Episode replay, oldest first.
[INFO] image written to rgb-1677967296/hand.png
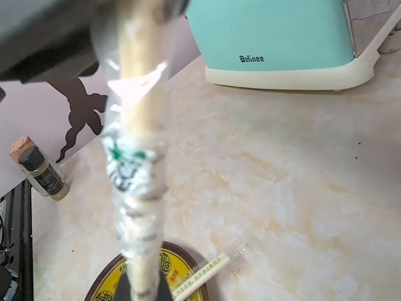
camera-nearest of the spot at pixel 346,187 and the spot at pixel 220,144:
The spot at pixel 346,187
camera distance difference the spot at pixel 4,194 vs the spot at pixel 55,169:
10.7 cm
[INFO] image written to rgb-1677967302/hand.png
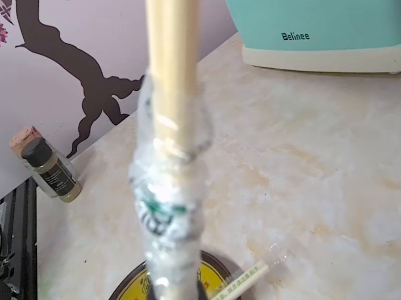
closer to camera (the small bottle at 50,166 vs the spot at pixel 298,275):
The spot at pixel 298,275
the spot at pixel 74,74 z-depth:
64.6 cm
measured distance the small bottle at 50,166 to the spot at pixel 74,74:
22.0 cm
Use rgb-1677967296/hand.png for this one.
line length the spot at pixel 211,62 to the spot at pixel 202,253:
32.3 cm
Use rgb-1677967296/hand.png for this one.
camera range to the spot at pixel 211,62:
52.0 cm
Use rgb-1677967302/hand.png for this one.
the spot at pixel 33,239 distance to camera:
51.2 cm
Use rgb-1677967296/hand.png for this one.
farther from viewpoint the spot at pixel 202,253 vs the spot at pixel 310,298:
The spot at pixel 202,253
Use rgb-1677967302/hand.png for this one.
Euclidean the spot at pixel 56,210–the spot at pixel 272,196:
37.1 cm
